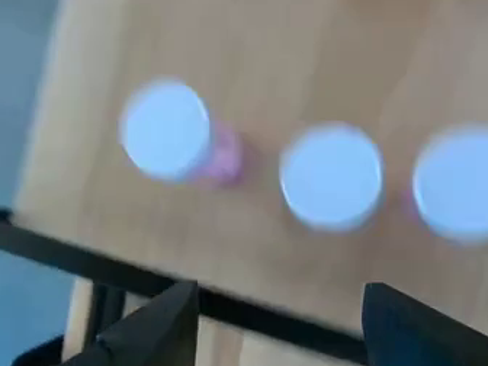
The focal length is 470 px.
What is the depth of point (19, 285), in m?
1.361
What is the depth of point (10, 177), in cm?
135.8
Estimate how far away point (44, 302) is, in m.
1.343
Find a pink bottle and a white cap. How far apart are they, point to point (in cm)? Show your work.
Pink bottle: pixel (180, 145), depth ≈ 13.0 cm
White cap: pixel (333, 160), depth ≈ 12.3 cm
Gap in the image plane ≈ 4.1 cm
Depth gap = 13.0 − 12.3 = 0.7 cm
Straight-line distance = √(gap in the image plane² + depth gap²) = √(4.1² + 0.7²) = 4.2 cm
